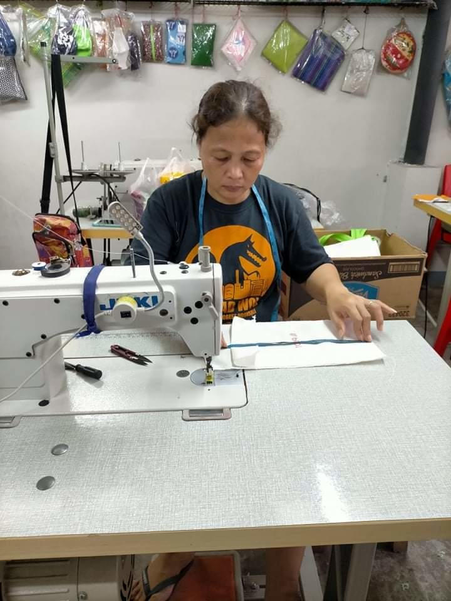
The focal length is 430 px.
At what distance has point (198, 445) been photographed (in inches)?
31.1

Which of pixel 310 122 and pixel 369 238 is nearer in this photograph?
pixel 369 238

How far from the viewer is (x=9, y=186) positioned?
3.32 meters

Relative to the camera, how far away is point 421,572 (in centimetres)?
151

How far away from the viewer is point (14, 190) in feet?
11.0

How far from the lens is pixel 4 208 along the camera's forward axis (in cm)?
338

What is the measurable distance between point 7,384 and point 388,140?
3232 millimetres

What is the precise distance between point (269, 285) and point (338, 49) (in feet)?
7.84

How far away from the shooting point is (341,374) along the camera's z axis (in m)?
1.00

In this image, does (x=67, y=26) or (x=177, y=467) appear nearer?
(x=177, y=467)

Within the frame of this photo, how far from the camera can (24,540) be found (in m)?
0.62

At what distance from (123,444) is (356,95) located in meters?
3.14

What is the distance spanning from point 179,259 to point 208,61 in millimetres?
2173

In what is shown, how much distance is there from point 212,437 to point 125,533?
0.76 feet

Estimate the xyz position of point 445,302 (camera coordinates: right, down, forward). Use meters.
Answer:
(1.24, 0.01, 2.45)

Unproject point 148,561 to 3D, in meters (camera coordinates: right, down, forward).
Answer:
(-0.22, 0.74, 1.23)

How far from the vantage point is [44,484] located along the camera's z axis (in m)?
0.71

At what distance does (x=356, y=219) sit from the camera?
141 inches

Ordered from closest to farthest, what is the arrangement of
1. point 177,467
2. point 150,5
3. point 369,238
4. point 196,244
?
1. point 177,467
2. point 196,244
3. point 369,238
4. point 150,5

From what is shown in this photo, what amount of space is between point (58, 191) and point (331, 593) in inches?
86.7

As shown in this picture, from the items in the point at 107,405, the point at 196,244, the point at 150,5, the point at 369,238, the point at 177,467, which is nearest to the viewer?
the point at 177,467

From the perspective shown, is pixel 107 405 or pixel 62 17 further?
pixel 62 17

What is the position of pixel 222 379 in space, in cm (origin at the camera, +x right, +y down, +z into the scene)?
(-1, 18, 98)
